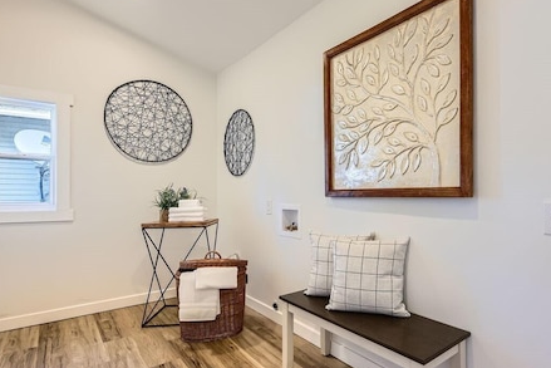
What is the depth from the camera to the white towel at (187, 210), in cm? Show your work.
Edge pixels: (169, 210), (205, 209)
Real size parallel to the image plane: about 32.5 cm
Size in the image = sqrt((205 - 169)^2 + (210 - 209)^2) = 36 px
Focal length: about 330 px
Depth = focal length * real size / size in the image = 330 * 32.5 / 36 = 297.9 cm
